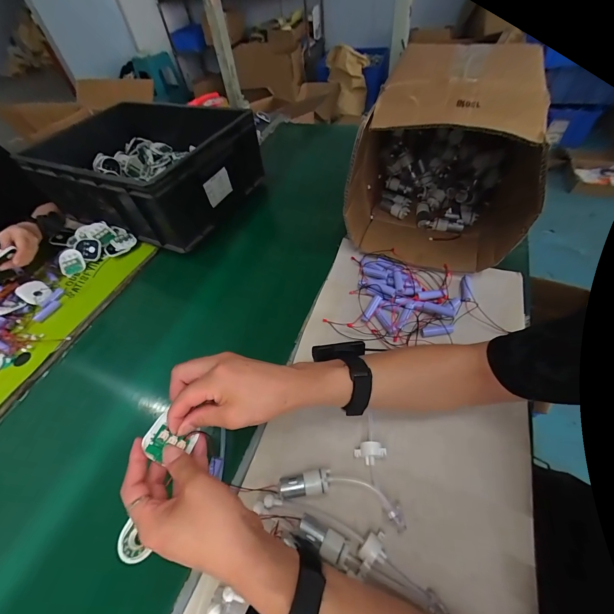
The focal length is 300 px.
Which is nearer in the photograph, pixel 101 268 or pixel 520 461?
pixel 520 461

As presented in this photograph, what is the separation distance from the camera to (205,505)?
252mm

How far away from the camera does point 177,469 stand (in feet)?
0.956

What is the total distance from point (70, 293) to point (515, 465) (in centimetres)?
83.9

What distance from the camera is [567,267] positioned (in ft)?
5.802

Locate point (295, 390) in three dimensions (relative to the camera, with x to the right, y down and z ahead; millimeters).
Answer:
(-12, 89, 323)

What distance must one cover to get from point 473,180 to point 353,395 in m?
0.550

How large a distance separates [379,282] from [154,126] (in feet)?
2.714

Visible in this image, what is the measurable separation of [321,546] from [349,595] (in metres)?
0.085

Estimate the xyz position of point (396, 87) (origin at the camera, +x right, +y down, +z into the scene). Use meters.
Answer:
(0.134, -0.326, 0.451)

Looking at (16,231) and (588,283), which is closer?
(16,231)

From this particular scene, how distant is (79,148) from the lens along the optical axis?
83.5cm

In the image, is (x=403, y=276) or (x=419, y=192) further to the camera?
(x=419, y=192)

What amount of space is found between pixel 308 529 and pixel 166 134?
3.394 ft

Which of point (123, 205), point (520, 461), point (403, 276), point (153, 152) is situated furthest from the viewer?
point (153, 152)

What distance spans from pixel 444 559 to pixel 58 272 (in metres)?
0.866

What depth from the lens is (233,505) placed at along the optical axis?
26.2 cm

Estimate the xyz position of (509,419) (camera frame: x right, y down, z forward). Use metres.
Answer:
(0.269, 0.149, 0.403)

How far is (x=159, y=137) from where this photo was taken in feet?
3.003

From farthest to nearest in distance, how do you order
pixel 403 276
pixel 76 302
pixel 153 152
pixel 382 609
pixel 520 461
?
pixel 153 152 > pixel 76 302 > pixel 403 276 > pixel 520 461 > pixel 382 609

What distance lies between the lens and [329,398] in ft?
1.118

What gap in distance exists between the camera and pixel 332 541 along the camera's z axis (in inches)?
12.93

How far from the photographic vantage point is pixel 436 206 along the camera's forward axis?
2.092 feet
